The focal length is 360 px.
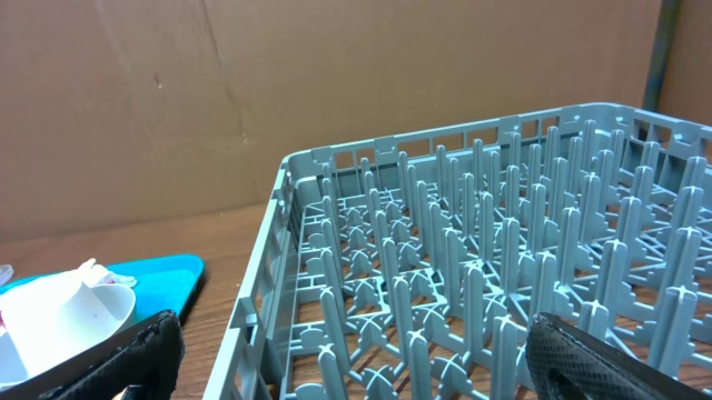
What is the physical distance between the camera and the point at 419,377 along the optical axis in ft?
0.702

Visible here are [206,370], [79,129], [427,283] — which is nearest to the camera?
[206,370]

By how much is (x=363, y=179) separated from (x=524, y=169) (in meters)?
0.233

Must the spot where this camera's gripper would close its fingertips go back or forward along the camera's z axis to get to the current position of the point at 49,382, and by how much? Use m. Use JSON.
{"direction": "back", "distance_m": 0.036}

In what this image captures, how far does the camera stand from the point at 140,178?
2.015ft

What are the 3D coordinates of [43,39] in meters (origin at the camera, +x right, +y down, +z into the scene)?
(-0.442, -0.228, 0.512)

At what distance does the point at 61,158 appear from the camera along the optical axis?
23.29 inches

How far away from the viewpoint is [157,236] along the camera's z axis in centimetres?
58.8

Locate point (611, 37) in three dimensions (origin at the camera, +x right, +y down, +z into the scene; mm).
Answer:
(404, -252, 558)

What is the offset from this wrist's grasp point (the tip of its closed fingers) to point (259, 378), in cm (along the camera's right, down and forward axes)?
(-6.0, 8.2, 13.9)

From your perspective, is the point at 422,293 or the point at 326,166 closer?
the point at 422,293

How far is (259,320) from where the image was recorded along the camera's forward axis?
0.831 ft

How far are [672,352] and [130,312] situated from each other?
1.367ft

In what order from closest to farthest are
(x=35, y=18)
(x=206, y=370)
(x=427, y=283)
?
(x=206, y=370)
(x=427, y=283)
(x=35, y=18)

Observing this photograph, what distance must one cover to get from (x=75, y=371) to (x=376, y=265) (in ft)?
1.187

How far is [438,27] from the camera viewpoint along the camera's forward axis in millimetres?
537

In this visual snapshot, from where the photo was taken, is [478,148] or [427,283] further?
[478,148]

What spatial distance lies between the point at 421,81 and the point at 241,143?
0.308 meters

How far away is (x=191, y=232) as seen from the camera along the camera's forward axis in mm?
581

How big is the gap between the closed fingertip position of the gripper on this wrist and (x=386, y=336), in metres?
0.235

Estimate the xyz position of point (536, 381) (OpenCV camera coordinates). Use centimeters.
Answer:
(4.7, 4.6, 9.1)

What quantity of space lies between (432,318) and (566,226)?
15.0 cm

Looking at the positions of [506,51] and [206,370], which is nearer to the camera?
[206,370]

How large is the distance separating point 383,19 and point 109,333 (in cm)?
51.0

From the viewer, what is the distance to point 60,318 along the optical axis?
0.301 m

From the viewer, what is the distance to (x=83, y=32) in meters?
0.510

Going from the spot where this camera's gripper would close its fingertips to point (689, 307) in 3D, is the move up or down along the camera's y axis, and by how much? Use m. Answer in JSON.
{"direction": "down", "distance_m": 0.028}
